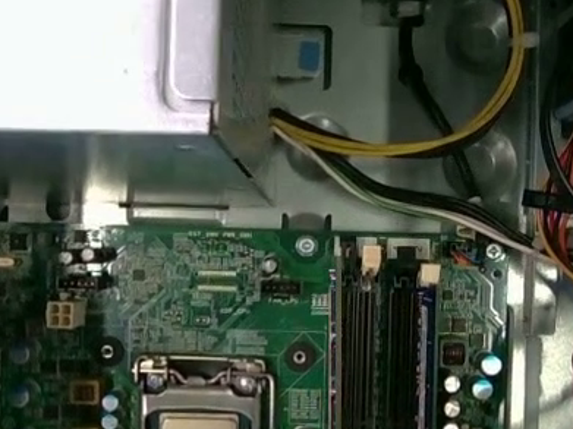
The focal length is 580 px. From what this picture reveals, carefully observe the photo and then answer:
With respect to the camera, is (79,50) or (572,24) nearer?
(79,50)

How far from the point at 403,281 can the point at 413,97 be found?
0.249 feet

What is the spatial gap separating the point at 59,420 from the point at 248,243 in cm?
10.1

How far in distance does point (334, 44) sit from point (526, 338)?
0.141 m

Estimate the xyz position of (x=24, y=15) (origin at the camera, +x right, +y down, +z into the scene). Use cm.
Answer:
(-3.8, -2.9, 8.8)

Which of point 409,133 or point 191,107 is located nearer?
point 191,107

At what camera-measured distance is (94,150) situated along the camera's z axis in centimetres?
10.3

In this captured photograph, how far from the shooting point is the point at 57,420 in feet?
0.732

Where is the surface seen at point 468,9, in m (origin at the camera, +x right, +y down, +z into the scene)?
(0.074, -0.083, 0.239)

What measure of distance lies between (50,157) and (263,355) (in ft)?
0.429

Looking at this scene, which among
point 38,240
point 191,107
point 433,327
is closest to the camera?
point 191,107

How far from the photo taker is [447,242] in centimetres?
22.1

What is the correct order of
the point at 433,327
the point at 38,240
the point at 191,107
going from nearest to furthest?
the point at 191,107 → the point at 433,327 → the point at 38,240

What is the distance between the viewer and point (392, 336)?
216mm

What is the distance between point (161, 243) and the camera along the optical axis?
228 millimetres

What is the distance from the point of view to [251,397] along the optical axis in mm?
218

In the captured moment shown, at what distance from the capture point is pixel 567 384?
0.741 ft

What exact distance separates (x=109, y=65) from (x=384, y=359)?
16.2 centimetres

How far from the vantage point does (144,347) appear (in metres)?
0.224

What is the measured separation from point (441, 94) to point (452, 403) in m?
0.121

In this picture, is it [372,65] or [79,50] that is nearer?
[79,50]

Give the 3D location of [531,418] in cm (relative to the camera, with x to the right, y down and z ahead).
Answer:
(9.7, 8.1, 22.3)

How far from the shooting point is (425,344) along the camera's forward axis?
207 millimetres
